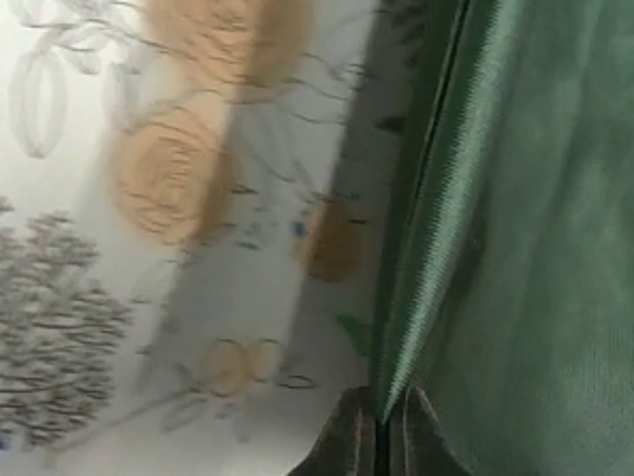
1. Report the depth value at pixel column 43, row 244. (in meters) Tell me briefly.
The camera sees pixel column 43, row 244 at a depth of 0.167m.
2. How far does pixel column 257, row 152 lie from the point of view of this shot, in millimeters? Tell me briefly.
Pixel column 257, row 152 lies at roughly 191mm from the camera.
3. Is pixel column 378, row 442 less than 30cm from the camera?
yes
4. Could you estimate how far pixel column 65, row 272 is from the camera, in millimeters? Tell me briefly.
The distance between the lens and pixel column 65, row 272 is 169mm.
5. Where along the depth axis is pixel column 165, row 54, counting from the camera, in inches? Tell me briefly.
The camera is separated from pixel column 165, row 54 by 7.2in.
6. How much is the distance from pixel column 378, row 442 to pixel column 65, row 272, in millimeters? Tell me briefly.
The straight-line distance between pixel column 378, row 442 and pixel column 65, row 272 is 82mm.
